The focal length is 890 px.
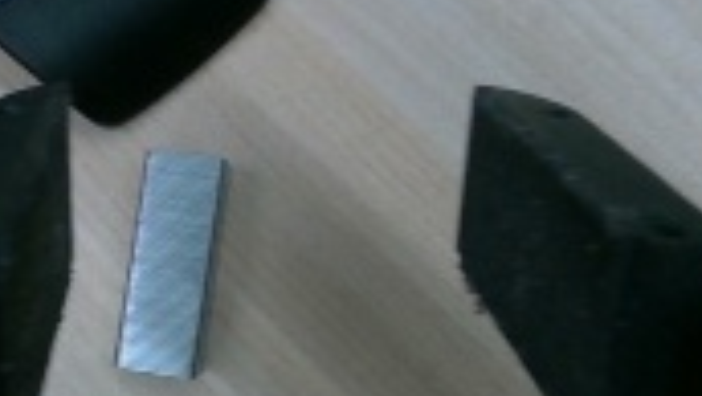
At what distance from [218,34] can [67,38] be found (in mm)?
25

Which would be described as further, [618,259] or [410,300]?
[410,300]

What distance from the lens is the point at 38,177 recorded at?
0.08 metres

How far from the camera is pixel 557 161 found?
0.09 meters

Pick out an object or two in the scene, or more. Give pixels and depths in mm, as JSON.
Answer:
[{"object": "staple strip", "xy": [173, 263], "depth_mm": 136}]

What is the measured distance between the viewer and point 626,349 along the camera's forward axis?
0.08 metres

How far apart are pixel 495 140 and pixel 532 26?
0.203 ft

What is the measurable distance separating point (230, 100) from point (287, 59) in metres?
0.01

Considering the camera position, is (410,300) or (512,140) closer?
(512,140)

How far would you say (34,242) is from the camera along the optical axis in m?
0.08

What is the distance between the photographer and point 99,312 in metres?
0.14

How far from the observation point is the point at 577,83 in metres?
0.15

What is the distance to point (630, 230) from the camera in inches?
2.97

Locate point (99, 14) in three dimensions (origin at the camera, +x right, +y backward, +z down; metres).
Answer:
(-0.041, -0.138, -0.030)

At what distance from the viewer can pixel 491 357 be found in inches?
5.74

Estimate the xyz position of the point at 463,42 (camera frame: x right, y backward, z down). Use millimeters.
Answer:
(18, -151, -26)

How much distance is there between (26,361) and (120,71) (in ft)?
0.25

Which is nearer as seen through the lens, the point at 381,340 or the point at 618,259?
the point at 618,259
